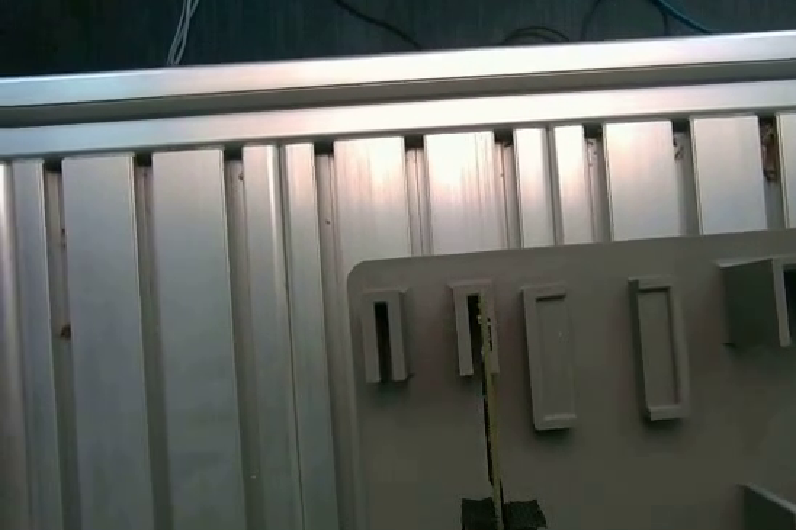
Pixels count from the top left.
The real-world width of the narrow slotted block at pixel (x=546, y=311) is close to 1.9 cm.
Along the camera's viewing axis, the narrow slotted block at pixel (x=546, y=311) is 23.6 cm out.
End to end, the narrow slotted block at pixel (x=546, y=311) spans about 5.8 cm.
